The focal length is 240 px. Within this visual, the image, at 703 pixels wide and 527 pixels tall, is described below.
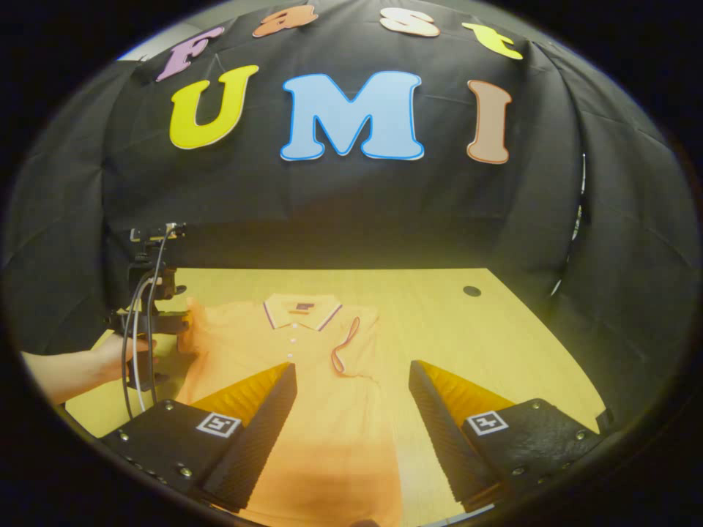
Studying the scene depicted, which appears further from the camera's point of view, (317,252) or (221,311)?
(317,252)

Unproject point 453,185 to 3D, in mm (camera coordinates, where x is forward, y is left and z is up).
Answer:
(555, -273, 239)

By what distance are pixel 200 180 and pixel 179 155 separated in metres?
0.129

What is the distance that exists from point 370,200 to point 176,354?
604 mm

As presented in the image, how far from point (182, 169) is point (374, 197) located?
1.870 ft

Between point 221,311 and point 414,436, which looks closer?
point 414,436

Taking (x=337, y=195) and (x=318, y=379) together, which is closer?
(x=318, y=379)

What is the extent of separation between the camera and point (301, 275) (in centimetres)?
65.1

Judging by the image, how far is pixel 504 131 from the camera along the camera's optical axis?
444 mm

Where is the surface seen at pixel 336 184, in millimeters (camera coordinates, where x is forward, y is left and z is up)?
(551, 37, 222)

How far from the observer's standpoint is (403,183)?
21.72 inches

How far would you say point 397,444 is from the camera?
225 mm

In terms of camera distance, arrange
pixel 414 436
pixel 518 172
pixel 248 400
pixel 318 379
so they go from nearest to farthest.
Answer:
pixel 248 400 → pixel 414 436 → pixel 318 379 → pixel 518 172

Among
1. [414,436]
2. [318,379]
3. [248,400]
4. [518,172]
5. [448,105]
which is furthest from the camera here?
[518,172]

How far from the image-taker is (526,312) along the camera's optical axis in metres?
0.481

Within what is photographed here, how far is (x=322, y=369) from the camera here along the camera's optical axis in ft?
1.162

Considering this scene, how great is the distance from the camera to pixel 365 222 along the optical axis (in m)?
0.610

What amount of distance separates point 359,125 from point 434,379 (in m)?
0.574

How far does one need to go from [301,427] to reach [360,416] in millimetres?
89

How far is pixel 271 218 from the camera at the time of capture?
1.940 ft

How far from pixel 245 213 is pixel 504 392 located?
754mm

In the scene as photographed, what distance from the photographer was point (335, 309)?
49.7 cm

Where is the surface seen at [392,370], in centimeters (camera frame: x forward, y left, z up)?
(35.9, -7.0, -20.8)
